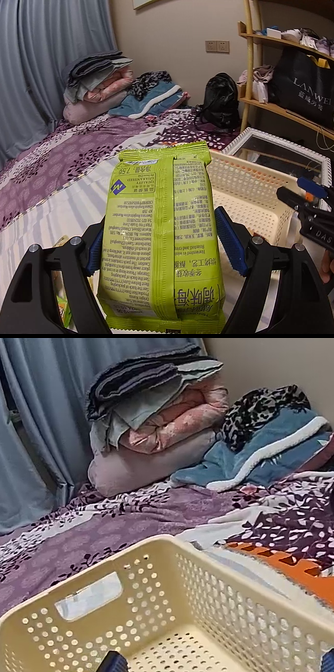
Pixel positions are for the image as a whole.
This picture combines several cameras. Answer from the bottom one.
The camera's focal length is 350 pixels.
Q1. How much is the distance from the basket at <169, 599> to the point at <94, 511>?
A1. That's roughly 1.03 m.

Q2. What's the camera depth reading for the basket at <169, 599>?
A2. Depth: 0.36 m.

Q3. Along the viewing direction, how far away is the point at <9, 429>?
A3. Depth: 1.42 m.

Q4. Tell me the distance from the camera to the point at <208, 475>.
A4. 1.27 m, roughly.

